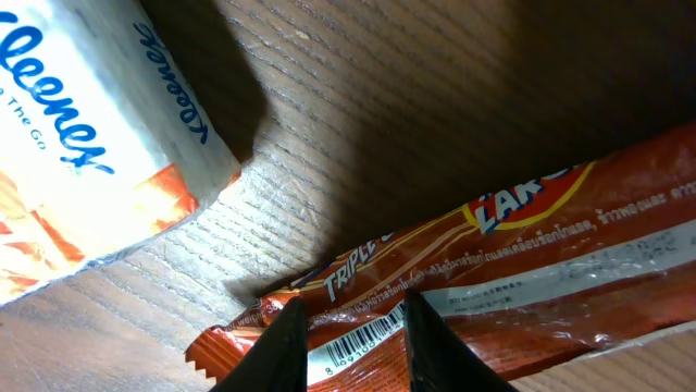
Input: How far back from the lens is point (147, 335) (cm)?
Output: 11.6 cm
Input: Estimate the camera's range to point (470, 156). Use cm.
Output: 8.8 cm
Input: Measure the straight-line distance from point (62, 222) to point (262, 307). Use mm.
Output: 55 mm
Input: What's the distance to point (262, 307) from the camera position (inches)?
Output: 4.0 in
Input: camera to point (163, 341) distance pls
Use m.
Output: 0.117 m
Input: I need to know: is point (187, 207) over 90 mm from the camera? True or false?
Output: false
